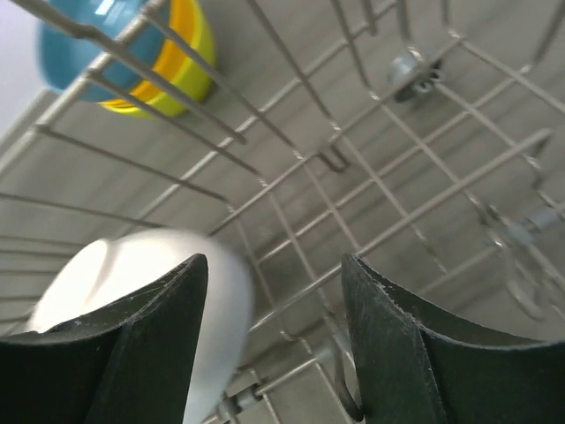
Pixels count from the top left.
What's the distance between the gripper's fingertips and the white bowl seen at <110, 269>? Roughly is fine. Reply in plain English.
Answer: The distance separating the white bowl seen at <110, 269> from the fingertips is 3in.
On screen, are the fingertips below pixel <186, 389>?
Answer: No.
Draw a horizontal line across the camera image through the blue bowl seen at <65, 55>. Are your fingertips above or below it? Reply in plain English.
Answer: The fingertips appear below the blue bowl seen at <65, 55> in the camera image.
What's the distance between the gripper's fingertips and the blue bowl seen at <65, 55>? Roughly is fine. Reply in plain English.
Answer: The distance separating the blue bowl seen at <65, 55> from the fingertips is 9in.
